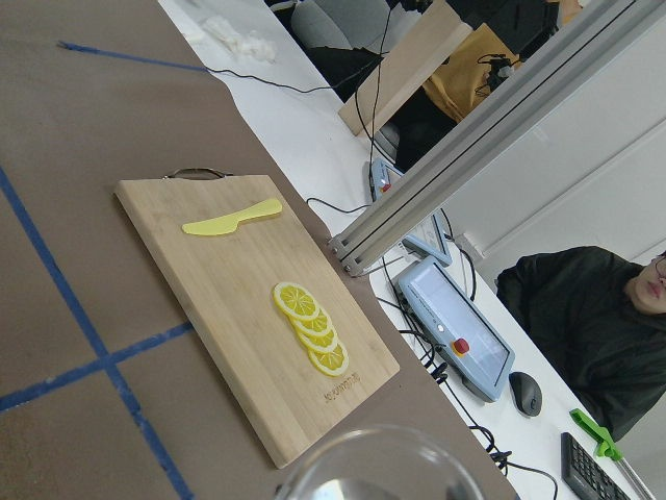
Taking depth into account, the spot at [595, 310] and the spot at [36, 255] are fifty-nine inches apart.
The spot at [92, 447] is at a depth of fourteen inches.
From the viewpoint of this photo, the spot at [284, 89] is forty-eight inches away.
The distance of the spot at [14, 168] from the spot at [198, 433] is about twelve inches.
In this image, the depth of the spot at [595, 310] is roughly fifty-eight inches.
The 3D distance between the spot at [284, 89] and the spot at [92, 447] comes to forty-one inches.
